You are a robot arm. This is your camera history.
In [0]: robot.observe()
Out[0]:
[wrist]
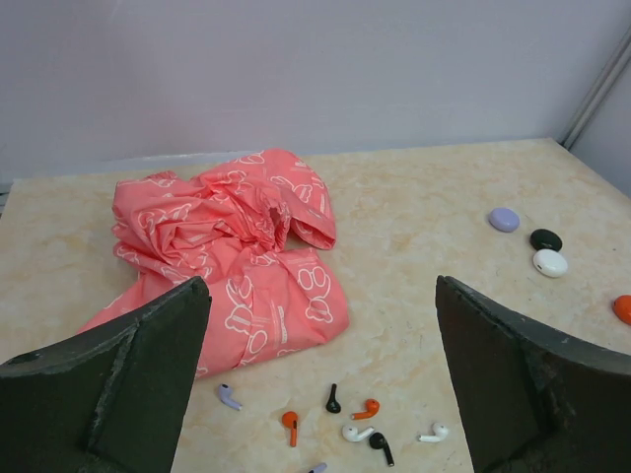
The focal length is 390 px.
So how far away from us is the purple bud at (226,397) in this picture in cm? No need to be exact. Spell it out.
Forty centimetres
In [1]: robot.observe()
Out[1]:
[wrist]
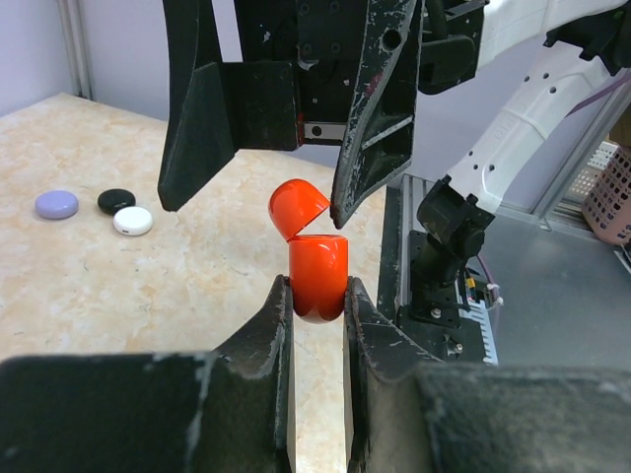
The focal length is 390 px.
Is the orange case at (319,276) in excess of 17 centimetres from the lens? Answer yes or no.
No
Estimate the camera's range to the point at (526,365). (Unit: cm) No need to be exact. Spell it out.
Forty-eight centimetres
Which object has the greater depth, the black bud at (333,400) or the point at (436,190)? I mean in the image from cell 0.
The point at (436,190)
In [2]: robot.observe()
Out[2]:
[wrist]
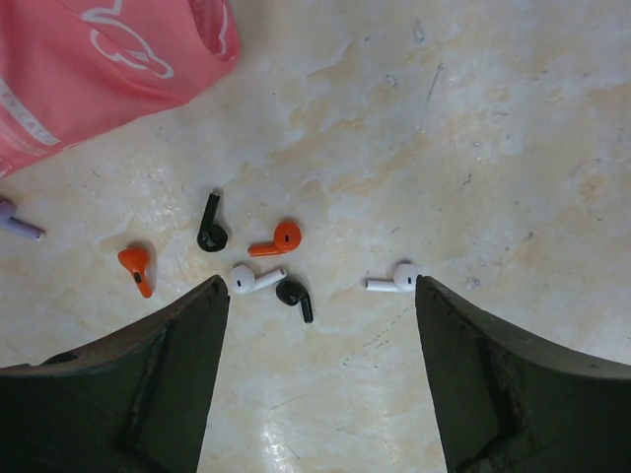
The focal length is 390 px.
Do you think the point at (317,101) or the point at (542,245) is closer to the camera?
The point at (317,101)
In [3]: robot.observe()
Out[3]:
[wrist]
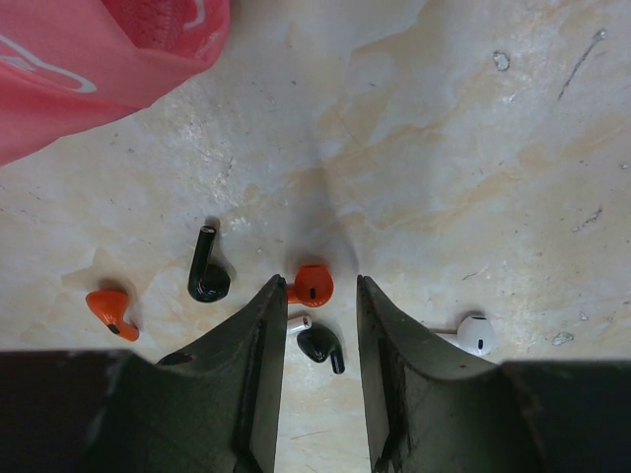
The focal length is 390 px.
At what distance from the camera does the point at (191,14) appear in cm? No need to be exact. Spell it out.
Nine centimetres
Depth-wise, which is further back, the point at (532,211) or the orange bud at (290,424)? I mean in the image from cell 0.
The point at (532,211)
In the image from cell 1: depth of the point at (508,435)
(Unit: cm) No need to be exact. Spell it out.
Three centimetres
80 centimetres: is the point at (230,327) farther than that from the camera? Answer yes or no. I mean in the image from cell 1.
No
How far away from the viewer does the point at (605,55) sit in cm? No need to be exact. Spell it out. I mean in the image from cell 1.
Thirty-nine centimetres
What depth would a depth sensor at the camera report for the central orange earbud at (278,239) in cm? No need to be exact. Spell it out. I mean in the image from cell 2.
Twenty-one centimetres
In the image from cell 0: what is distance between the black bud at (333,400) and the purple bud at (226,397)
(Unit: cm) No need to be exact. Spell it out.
Eleven centimetres
